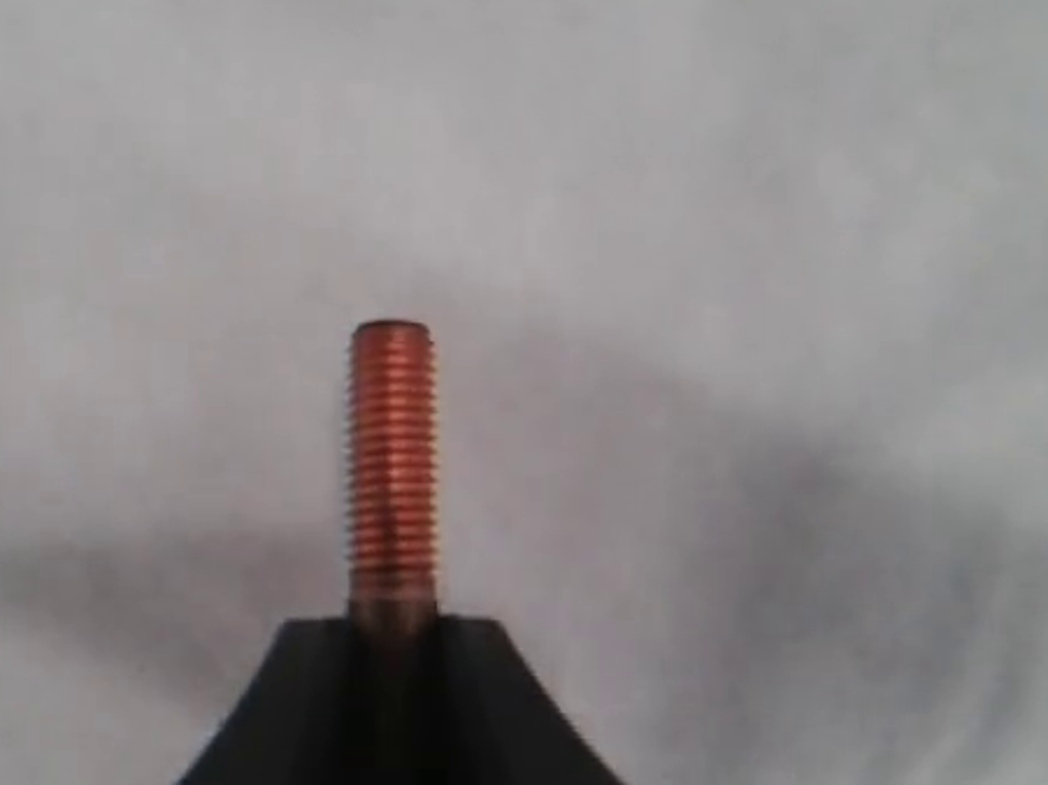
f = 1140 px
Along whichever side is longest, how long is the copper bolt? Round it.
Approximately 1 inch
